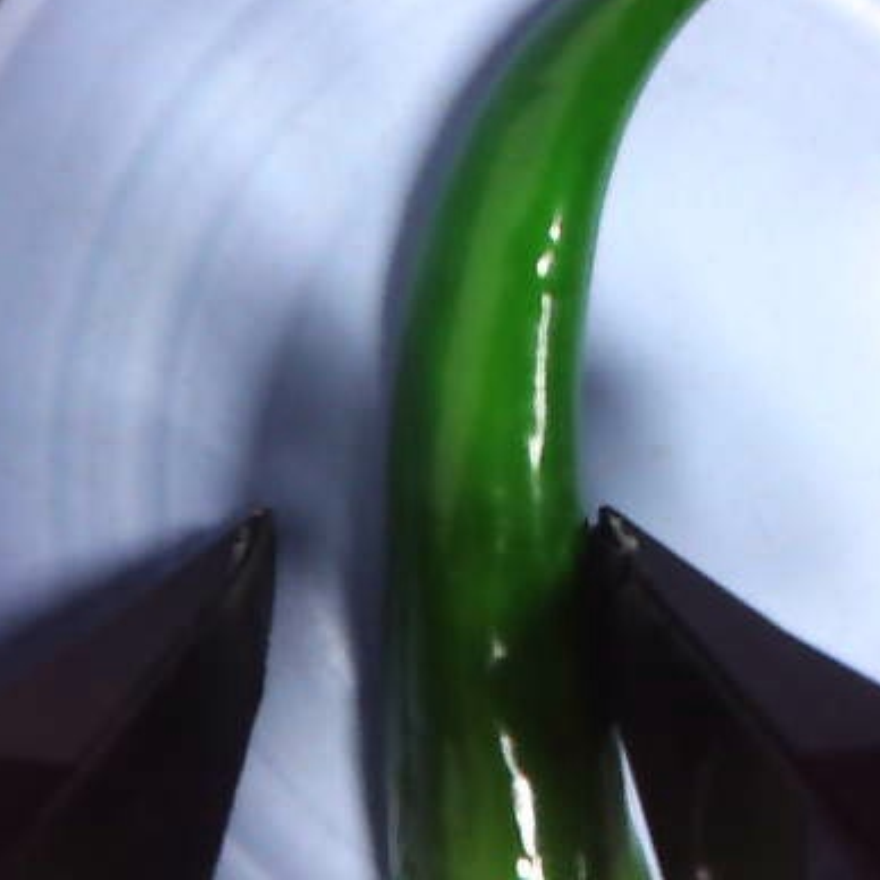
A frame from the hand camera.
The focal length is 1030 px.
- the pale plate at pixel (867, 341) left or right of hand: Right
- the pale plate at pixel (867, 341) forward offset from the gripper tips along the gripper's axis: 5.4 cm
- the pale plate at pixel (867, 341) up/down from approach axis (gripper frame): Up 0.8 cm
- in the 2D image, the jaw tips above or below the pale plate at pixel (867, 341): Below
